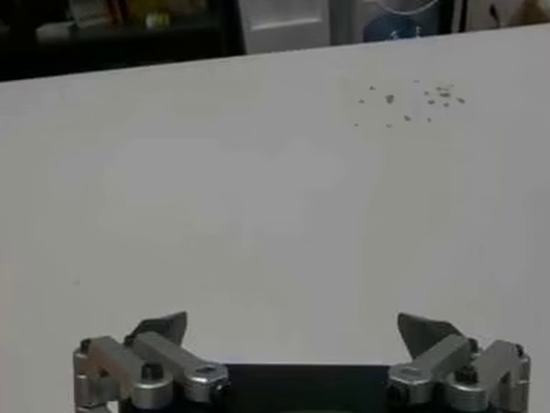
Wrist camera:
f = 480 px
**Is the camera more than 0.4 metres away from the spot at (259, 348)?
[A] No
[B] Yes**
[A] No

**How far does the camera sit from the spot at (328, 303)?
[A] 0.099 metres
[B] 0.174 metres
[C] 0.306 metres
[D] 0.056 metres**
[C] 0.306 metres

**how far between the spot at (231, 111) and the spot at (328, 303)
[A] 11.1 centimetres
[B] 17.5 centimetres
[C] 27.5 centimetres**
[C] 27.5 centimetres

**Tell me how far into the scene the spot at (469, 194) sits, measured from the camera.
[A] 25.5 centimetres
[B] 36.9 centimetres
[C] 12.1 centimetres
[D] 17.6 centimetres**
[B] 36.9 centimetres

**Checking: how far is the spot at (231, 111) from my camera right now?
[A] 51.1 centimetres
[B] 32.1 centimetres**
[A] 51.1 centimetres

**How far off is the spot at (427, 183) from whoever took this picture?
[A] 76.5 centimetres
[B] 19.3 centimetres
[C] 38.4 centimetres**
[C] 38.4 centimetres

